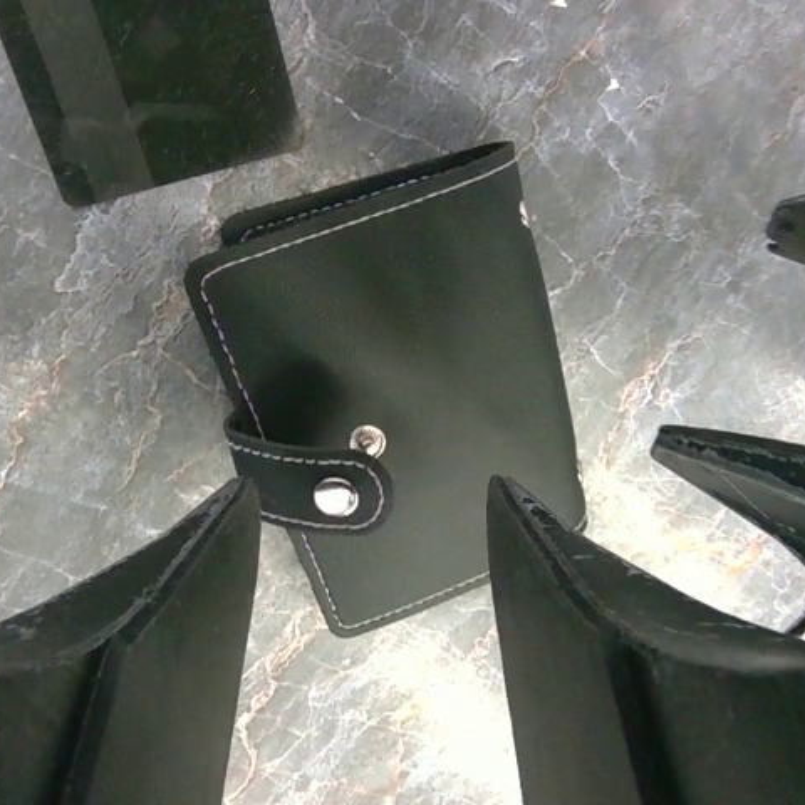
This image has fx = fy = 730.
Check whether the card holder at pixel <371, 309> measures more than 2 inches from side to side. yes
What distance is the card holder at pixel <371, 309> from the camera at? 160 millimeters
